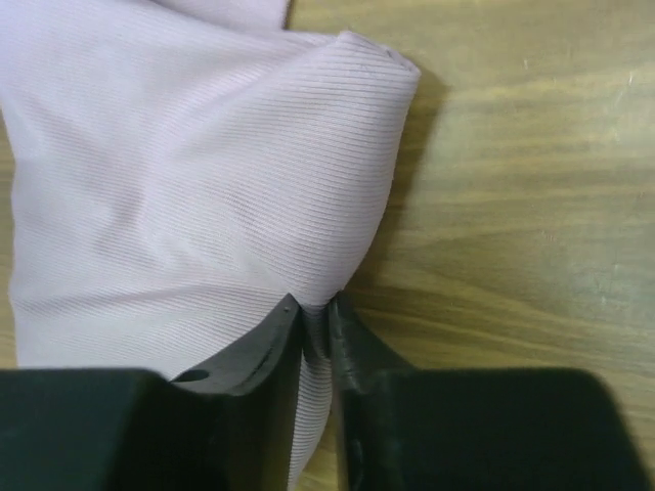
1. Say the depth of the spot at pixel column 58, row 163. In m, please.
The spot at pixel column 58, row 163 lies at roughly 0.188 meters from the camera.
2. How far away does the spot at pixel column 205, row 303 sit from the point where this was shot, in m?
In this image, the depth of the spot at pixel column 205, row 303 is roughly 0.163 meters.
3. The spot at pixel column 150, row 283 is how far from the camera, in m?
The distance between the lens and the spot at pixel column 150, row 283 is 0.176 meters.
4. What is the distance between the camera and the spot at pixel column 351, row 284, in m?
The spot at pixel column 351, row 284 lies at roughly 0.155 meters from the camera.
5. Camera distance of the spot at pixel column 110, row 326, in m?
Looking through the camera, the spot at pixel column 110, row 326 is about 0.189 meters away.
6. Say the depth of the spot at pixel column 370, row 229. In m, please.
From the viewpoint of this photo, the spot at pixel column 370, row 229 is 0.134 meters away.
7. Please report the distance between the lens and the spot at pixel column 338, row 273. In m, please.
The range from the camera to the spot at pixel column 338, row 273 is 0.133 meters.
